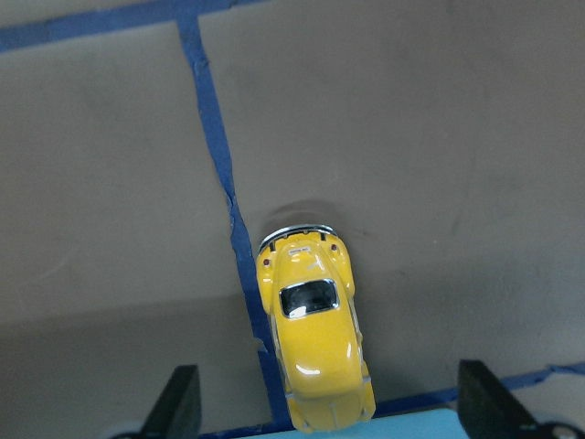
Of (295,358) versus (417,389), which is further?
(417,389)

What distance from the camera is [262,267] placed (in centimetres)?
21.1

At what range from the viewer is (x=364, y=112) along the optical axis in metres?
0.206

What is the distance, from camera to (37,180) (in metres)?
0.210

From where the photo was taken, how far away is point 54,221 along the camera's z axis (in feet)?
0.710

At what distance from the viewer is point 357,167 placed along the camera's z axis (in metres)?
0.214

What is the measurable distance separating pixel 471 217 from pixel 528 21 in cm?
9.7

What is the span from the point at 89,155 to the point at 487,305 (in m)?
0.228

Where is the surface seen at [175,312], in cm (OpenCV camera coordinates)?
(-6.8, 5.3, 23.4)

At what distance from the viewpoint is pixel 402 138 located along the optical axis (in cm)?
21.1

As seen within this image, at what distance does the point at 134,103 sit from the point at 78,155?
39 mm

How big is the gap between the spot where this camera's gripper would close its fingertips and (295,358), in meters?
0.040

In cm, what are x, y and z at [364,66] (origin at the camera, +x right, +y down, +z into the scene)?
(3.1, -7.1, 20.0)

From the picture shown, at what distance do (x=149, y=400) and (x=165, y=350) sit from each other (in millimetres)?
36

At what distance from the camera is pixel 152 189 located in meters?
0.214

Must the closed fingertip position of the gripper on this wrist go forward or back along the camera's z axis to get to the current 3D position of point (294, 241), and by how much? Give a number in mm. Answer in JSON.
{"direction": "forward", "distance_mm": 52}

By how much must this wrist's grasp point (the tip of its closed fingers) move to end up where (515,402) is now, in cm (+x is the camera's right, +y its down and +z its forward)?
(4.9, -0.9, -4.5)

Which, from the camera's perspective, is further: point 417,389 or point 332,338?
point 417,389

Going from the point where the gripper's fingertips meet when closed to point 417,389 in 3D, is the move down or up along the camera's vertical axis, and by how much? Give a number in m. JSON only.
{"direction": "down", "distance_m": 0.044}

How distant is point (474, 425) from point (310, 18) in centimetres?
17.5

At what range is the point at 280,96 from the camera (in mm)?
203

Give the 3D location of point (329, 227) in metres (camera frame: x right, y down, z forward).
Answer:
(0.017, 0.006, 0.222)

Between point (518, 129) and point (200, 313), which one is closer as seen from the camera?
point (518, 129)

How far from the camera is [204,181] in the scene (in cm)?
21.4

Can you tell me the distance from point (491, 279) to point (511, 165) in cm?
6.4
